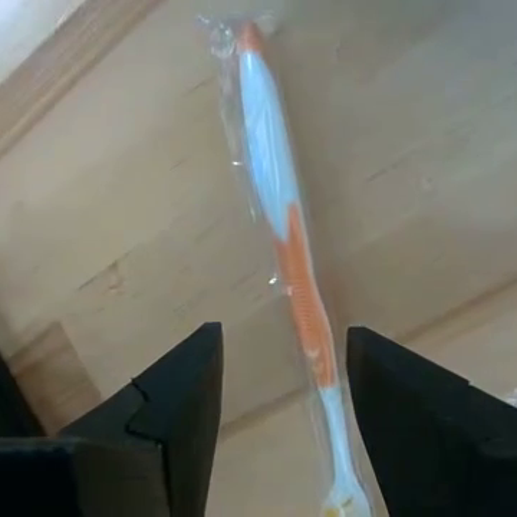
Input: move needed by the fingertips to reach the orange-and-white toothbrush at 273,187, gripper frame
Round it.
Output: Left 0 cm, up 3 cm and forward 6 cm.
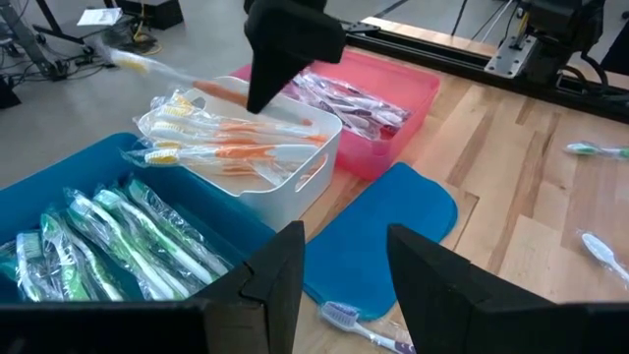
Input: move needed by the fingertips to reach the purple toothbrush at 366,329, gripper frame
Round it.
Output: Right 3 cm, down 15 cm and forward 11 cm.
